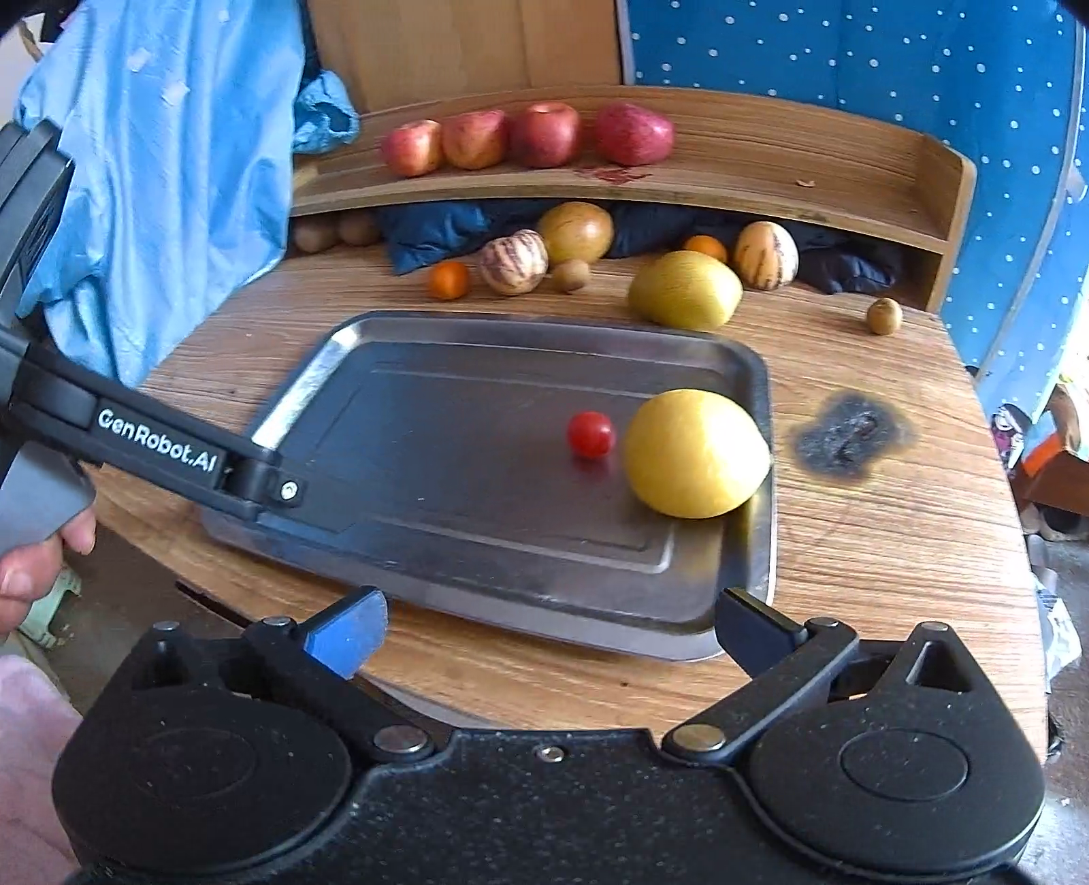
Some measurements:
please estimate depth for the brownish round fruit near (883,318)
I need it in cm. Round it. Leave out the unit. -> 29
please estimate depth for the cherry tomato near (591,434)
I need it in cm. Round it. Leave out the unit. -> 25
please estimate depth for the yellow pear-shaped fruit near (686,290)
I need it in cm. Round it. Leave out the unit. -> 29
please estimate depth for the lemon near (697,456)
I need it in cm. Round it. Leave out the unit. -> 19
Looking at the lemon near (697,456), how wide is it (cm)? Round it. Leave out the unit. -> 6
